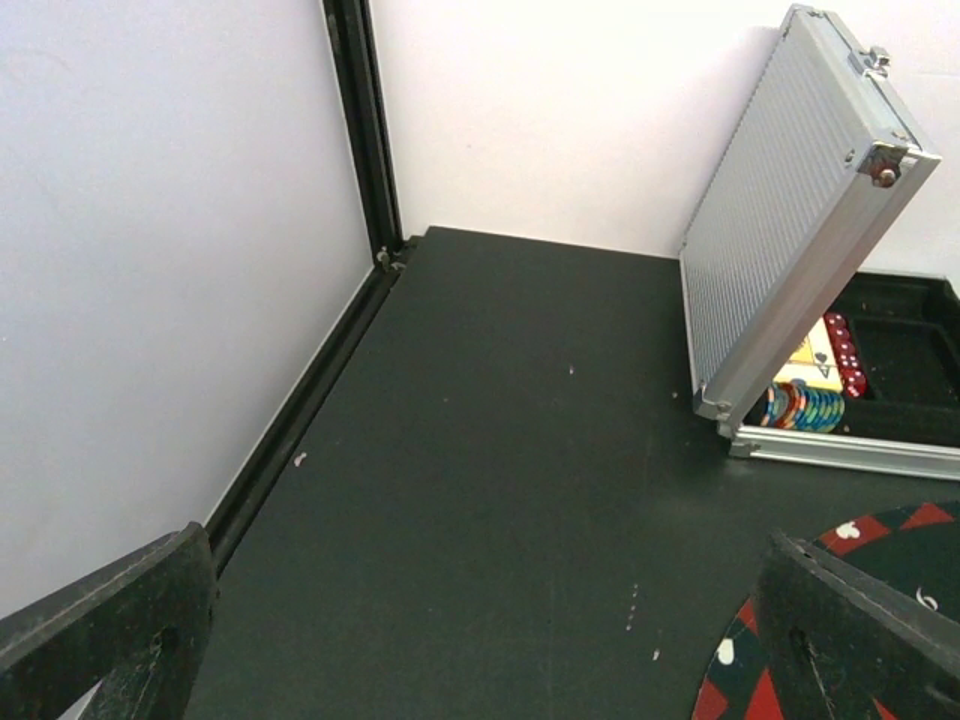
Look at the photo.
Distance of the case at 828,156 from the gripper fingertips? I need it in millimeters.
Approximately 305 millimeters.

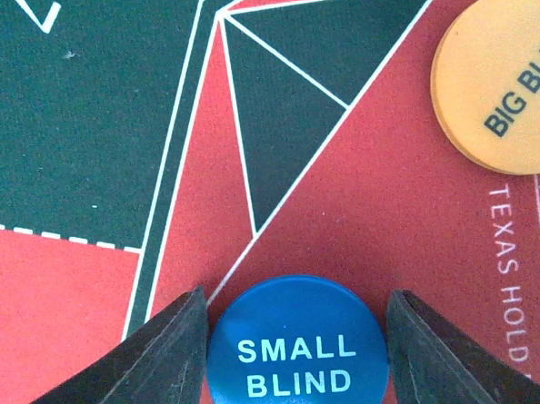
Distance of the blue disc at 297,339 from the gripper fingertips? I need it in millimeters.
Approximately 7 millimeters.

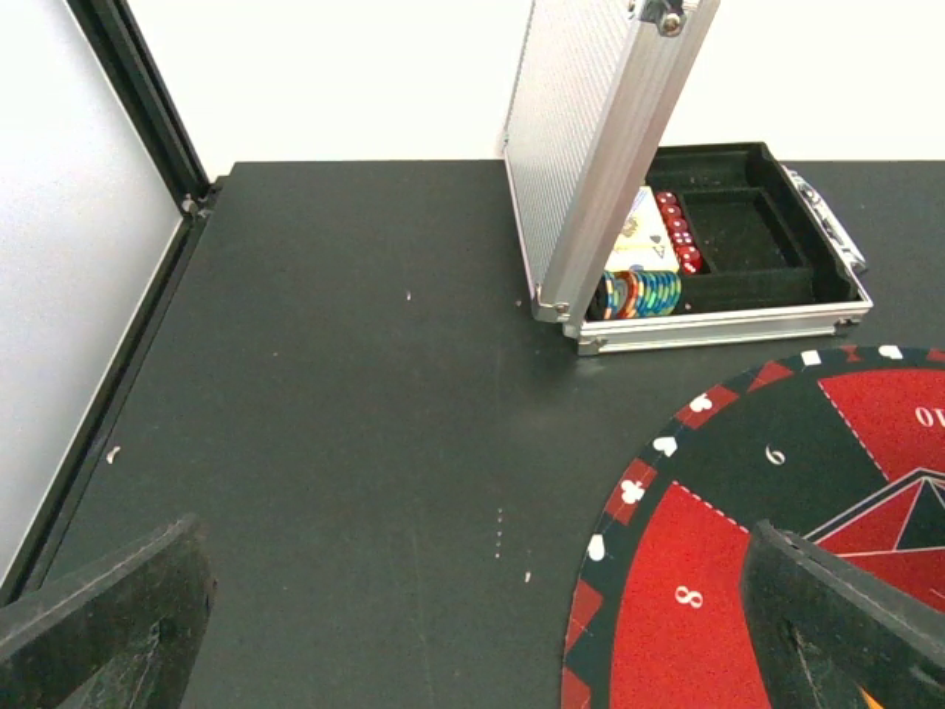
Distance of the case at 606,65 from the gripper fingertips? I need it in millimeters.
Approximately 250 millimeters.

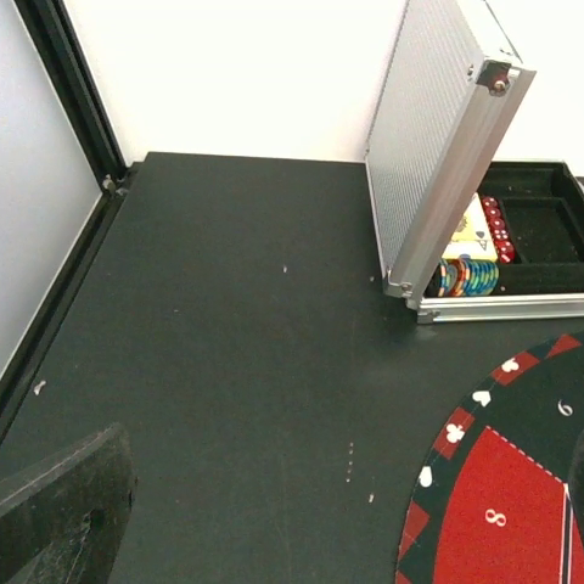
Distance of the case at 459,79 from the gripper fingertips? I need it in millimeters.
Approximately 255 millimeters.

